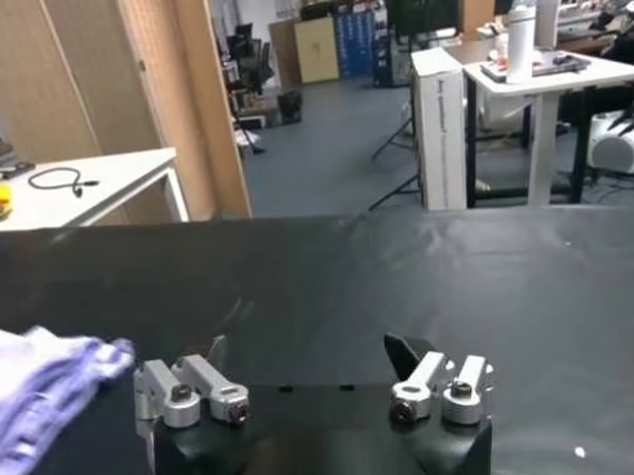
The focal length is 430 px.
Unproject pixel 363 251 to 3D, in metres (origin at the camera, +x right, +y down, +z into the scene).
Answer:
(0.059, 0.018, 0.556)

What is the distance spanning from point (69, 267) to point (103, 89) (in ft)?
5.689

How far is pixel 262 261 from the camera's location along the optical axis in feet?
1.880

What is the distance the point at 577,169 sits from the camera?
2.150 meters

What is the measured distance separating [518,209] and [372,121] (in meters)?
4.087

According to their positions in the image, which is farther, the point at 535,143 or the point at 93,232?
the point at 535,143

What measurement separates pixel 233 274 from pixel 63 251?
1.220 ft

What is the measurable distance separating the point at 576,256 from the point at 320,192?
251.7cm

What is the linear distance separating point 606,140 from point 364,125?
2343mm

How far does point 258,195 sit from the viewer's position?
3110 mm

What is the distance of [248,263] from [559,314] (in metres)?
0.359

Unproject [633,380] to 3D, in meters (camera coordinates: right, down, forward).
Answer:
(0.233, 0.105, 0.327)

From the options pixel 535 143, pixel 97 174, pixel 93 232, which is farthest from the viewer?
pixel 535 143

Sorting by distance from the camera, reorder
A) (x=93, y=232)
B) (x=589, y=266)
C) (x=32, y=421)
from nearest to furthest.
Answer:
1. (x=32, y=421)
2. (x=589, y=266)
3. (x=93, y=232)

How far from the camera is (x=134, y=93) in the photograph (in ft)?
6.458

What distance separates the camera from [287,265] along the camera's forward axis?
1.811ft

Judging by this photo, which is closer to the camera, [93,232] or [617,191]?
[93,232]

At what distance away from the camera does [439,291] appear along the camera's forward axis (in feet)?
1.500

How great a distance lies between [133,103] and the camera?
6.574ft

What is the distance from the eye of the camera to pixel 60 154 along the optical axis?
2292 mm

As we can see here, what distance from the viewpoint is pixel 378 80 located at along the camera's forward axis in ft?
21.069

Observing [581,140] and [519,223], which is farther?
[581,140]

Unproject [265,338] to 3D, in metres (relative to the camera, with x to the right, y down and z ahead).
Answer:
(-0.053, 0.103, 0.429)
